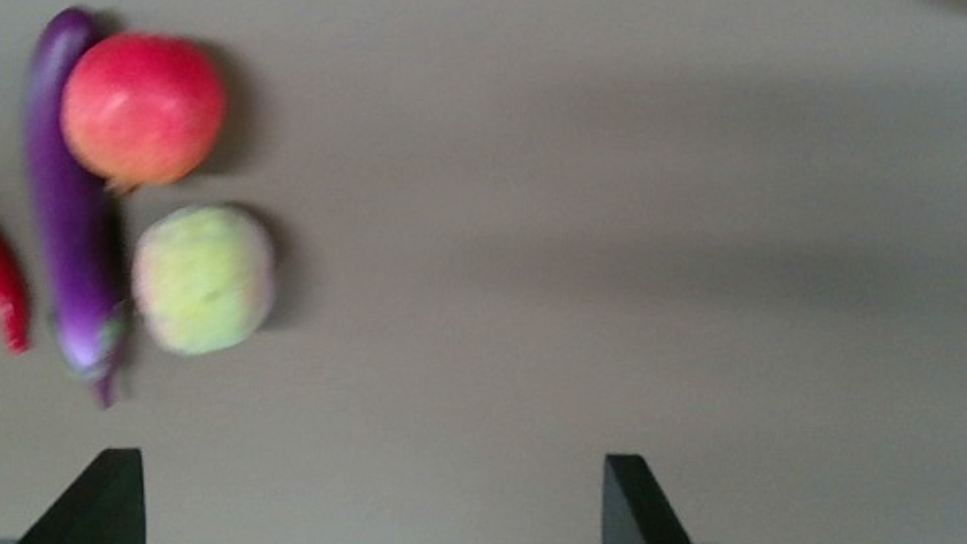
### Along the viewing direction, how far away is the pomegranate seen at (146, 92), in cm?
about 37.5 cm

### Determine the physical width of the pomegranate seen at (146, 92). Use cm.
about 7.8 cm

